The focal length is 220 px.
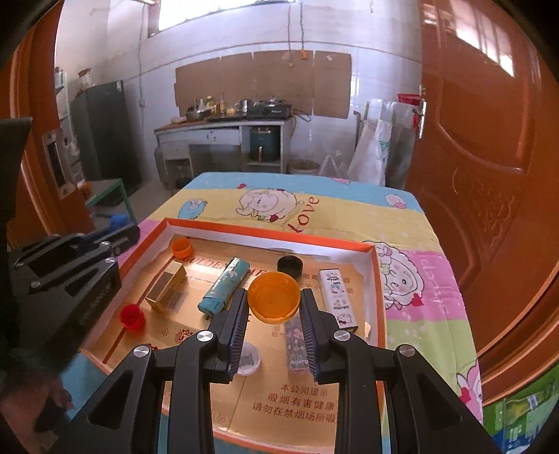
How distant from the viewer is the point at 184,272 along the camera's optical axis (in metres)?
0.243

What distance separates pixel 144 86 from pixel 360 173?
257.7 cm

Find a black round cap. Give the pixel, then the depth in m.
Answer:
(289, 264), 0.251 m

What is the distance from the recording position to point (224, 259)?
0.898ft

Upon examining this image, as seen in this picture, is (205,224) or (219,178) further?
(219,178)

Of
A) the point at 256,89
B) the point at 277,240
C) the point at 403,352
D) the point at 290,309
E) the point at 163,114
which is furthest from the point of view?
the point at 163,114

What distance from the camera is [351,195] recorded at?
41.5 cm

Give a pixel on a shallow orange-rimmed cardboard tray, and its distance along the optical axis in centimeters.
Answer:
(375, 279), 21.2 centimeters

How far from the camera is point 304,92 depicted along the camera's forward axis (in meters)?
1.621

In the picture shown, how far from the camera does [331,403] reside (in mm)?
137

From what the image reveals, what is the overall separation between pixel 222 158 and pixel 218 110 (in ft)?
1.663

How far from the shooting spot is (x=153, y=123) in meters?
2.032

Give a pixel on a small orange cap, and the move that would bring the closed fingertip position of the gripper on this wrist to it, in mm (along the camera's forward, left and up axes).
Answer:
[182,247], offset (157, 134, 25)

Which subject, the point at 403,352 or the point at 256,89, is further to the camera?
the point at 256,89

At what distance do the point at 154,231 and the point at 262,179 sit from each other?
0.278 metres

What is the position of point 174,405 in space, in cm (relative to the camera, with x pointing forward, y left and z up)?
(4.1, 2.8, -4.6)

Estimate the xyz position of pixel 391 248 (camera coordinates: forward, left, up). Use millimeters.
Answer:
(290, -173, -14)

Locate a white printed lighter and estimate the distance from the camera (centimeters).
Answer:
(339,292), 21.4 centimeters

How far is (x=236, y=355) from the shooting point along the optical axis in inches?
3.02

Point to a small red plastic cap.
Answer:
[132, 316]

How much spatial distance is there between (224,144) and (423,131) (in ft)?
4.655

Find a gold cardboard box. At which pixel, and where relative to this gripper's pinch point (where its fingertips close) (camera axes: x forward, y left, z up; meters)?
[167, 288], offset (0.084, 0.121, -0.018)

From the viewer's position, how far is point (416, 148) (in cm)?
75.4
